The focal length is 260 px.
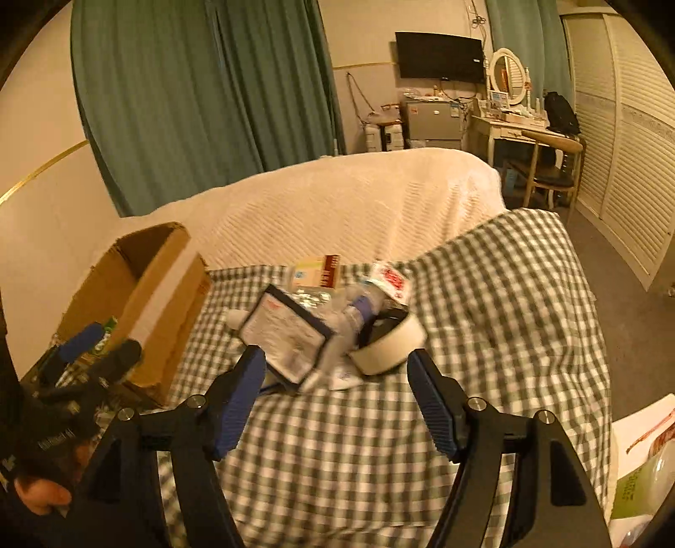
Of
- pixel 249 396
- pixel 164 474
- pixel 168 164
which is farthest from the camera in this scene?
pixel 168 164

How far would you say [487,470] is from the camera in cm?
4.8

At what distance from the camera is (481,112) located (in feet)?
4.701

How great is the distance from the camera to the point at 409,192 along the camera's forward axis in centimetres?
50.6

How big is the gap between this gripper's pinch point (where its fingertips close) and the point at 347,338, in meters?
0.145

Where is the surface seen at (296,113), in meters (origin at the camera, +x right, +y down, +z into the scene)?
(-0.360, -1.469, 1.885)

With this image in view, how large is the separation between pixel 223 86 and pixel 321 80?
83.7 cm

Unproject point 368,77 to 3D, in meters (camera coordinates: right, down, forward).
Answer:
(0.241, -1.631, 1.578)

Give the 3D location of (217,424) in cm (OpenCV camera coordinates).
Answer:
(-3.8, 4.5, 6.7)

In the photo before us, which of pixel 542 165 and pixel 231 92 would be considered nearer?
pixel 542 165

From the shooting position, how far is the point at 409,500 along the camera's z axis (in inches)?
6.01

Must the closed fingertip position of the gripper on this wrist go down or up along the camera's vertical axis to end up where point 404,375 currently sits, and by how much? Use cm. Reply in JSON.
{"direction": "down", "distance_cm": 5.9}

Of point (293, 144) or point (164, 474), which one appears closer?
point (164, 474)

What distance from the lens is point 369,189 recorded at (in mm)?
519

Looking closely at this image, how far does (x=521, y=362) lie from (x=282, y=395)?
25.1 cm

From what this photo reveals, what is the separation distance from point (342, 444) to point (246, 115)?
2.481 m

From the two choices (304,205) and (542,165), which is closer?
(304,205)

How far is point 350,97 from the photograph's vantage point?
1718 millimetres

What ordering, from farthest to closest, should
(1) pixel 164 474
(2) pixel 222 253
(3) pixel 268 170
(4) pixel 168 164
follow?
(3) pixel 268 170, (4) pixel 168 164, (2) pixel 222 253, (1) pixel 164 474

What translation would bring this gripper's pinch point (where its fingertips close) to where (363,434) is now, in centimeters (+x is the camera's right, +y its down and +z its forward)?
(2.4, 11.0, 9.2)

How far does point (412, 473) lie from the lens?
0.582 ft

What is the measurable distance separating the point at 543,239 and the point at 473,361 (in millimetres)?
189

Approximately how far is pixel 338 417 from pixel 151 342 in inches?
10.44

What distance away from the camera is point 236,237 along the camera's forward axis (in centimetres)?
50.7

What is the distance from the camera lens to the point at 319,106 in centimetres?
182.7

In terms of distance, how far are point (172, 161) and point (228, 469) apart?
5.303ft

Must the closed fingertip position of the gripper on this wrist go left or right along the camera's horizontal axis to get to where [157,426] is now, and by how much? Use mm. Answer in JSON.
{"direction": "left", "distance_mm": 63}
